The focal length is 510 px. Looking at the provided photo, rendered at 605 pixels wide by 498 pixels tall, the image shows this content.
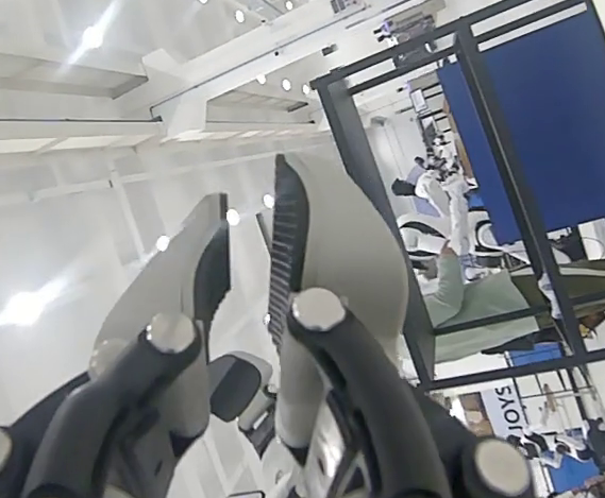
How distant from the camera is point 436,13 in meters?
5.883

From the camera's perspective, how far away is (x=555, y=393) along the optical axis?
5506 millimetres

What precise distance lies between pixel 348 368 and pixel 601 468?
5.931 m

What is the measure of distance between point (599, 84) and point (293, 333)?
1680mm

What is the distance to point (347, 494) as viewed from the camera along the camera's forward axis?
8.0cm

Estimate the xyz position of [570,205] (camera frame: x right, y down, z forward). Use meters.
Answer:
(0.794, -0.136, 1.597)

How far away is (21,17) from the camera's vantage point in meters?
4.458

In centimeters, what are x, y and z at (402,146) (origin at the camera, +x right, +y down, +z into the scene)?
(134.8, -133.6, 663.2)

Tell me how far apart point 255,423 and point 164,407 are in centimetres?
30.0

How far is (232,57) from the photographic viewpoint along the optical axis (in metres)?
5.726

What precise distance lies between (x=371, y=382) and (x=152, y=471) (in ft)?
0.131

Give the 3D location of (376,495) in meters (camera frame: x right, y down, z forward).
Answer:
(0.010, 0.031, 0.070)

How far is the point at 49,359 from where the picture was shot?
4.798 meters

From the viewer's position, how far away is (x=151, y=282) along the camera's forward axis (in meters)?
0.104

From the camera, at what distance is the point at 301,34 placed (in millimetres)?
5570

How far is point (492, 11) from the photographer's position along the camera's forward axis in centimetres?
107.8
